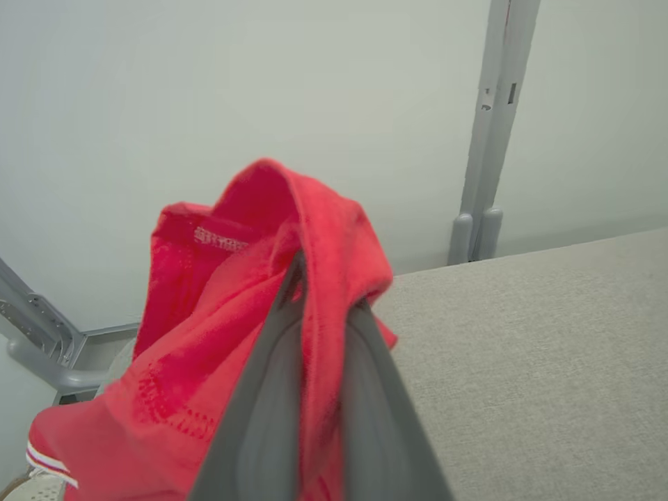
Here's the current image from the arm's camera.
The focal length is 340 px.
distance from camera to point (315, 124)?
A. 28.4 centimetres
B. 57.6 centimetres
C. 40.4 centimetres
B. 57.6 centimetres

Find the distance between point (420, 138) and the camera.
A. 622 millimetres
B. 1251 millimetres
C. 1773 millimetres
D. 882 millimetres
A. 622 millimetres

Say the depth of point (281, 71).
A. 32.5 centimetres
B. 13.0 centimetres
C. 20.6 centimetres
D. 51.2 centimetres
D. 51.2 centimetres

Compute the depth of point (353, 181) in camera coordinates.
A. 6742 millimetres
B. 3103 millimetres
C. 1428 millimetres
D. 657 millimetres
D. 657 millimetres

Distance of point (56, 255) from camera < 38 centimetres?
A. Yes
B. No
B. No

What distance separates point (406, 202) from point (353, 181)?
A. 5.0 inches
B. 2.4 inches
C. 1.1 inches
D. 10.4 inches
A. 5.0 inches

